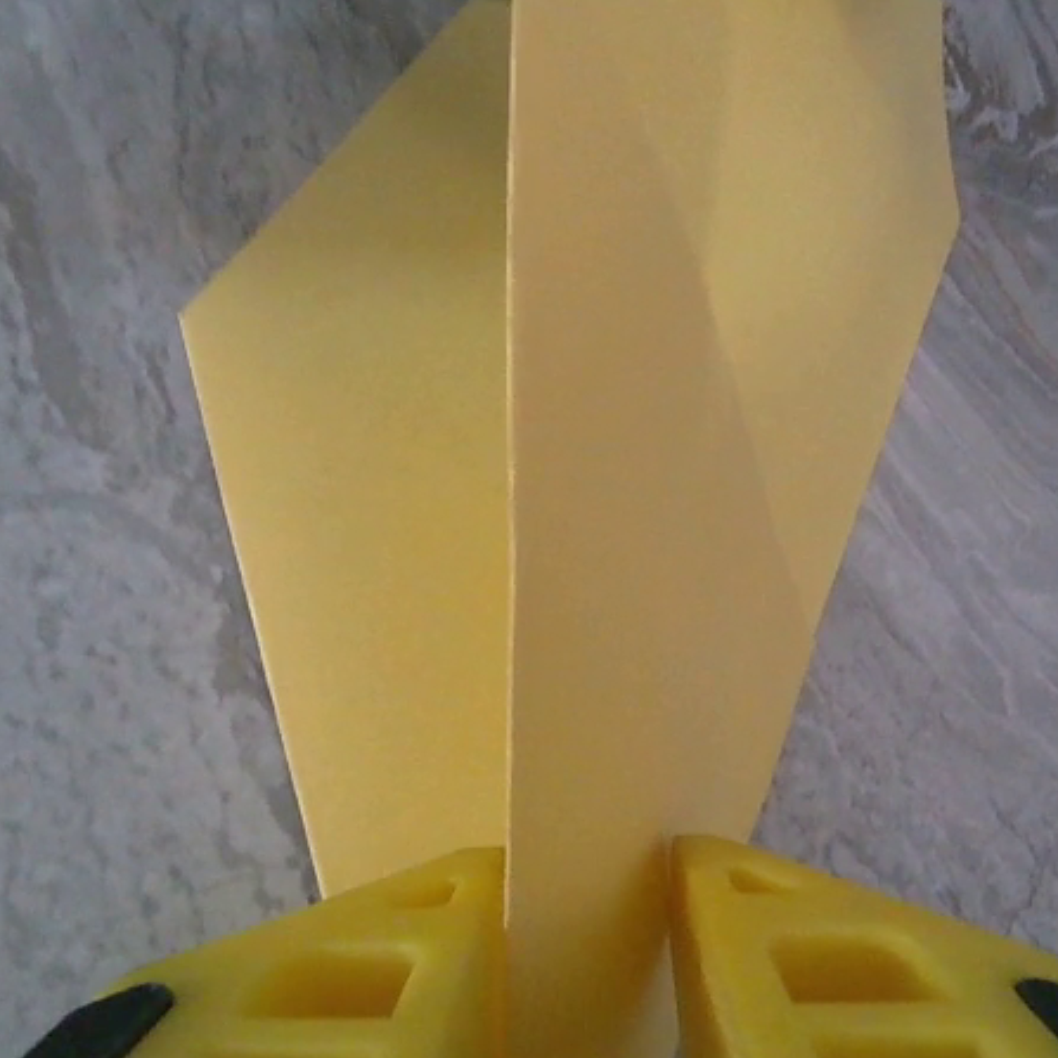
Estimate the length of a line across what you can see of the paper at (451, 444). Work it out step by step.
True size ≈ 9.1 cm
Edge pixels: (191, 357), (831, 572)
Apparent size = √((831 - 191)² + (572 - 357)²) = 675 px
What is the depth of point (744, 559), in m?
0.11
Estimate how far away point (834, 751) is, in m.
0.12
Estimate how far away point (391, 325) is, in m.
0.13
